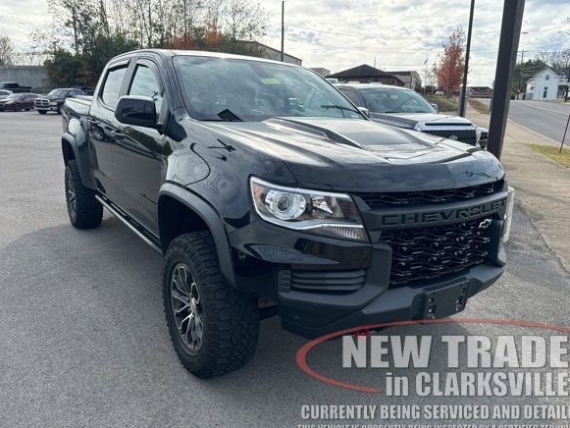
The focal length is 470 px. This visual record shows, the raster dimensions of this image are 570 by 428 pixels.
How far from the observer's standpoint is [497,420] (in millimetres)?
2549

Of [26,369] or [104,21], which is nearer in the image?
[26,369]

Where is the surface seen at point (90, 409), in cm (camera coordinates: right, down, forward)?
(-103, 104, 250)

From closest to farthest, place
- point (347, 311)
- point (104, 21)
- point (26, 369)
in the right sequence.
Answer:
point (347, 311), point (26, 369), point (104, 21)

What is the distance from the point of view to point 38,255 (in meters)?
4.77

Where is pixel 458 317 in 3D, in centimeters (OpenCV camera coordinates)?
(135, 81, 367)

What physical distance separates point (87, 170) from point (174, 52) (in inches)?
77.2

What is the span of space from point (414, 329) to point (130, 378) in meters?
1.96

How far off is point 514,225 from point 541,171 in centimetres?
537

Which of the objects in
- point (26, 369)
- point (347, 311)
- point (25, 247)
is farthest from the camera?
point (25, 247)

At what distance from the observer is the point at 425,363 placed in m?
3.05

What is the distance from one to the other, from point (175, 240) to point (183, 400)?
2.96ft

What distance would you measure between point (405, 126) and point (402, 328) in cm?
521

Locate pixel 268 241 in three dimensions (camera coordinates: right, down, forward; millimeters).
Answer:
(-78, 131, 2214)

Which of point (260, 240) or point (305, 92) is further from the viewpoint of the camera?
point (305, 92)

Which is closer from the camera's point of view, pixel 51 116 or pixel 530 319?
pixel 530 319

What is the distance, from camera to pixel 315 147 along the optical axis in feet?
8.26

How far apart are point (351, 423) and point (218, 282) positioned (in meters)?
1.04

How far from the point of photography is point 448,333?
11.2ft

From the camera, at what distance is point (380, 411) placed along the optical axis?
260 cm

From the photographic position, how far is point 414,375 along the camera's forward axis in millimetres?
2938

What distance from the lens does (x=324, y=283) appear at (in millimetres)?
2216

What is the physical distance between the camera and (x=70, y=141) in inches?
208
